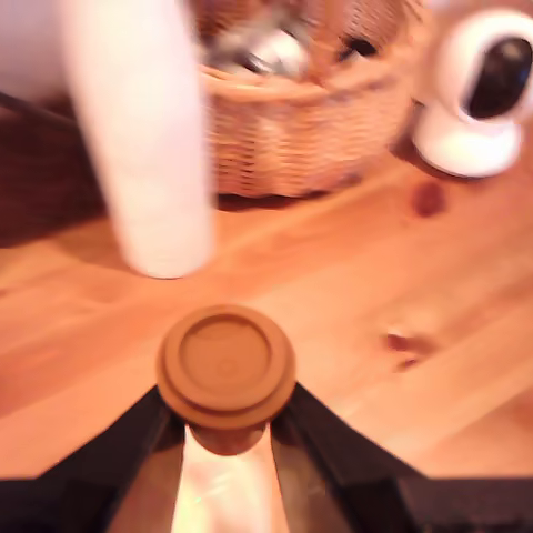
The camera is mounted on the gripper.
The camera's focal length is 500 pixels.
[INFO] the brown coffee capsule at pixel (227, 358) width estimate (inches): 1.0
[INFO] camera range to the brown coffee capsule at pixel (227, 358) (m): 0.097
